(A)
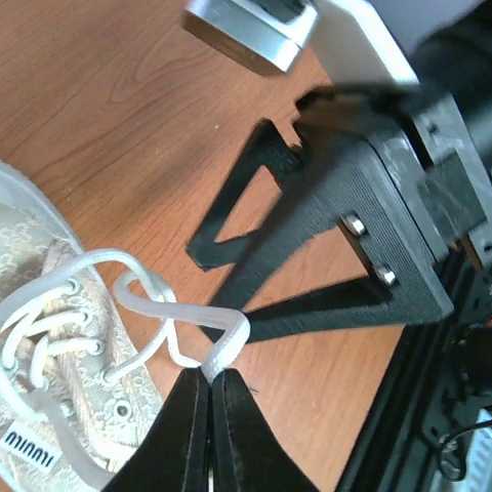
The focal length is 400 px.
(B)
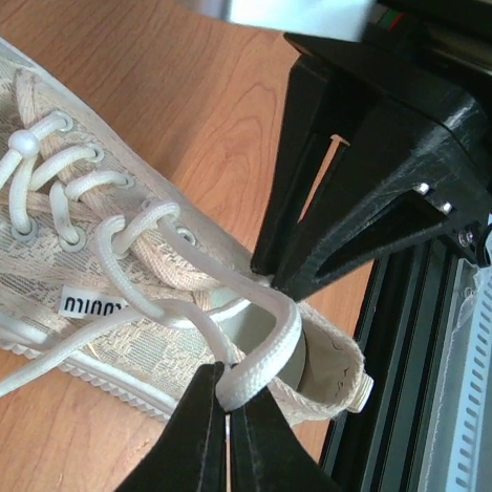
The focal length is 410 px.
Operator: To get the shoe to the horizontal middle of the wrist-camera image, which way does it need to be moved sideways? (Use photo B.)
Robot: Right.
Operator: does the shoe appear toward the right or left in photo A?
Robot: Left.
